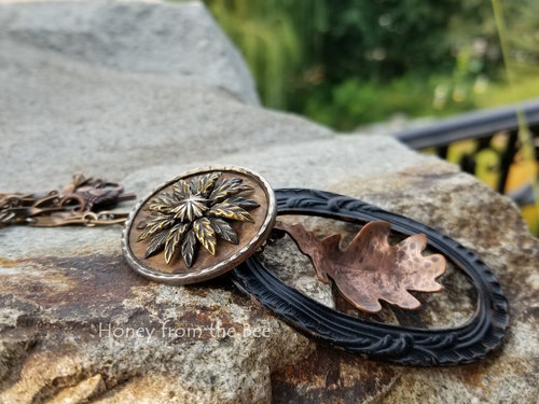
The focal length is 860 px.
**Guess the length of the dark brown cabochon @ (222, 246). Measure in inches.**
1.3 in

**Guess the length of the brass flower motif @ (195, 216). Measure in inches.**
1.1 in

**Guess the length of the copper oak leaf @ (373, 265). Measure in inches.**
1.5 in

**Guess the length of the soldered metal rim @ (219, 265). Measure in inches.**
1.3 in

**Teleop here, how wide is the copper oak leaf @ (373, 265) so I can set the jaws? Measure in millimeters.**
20 mm

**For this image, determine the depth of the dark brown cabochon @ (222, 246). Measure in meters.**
0.182 m

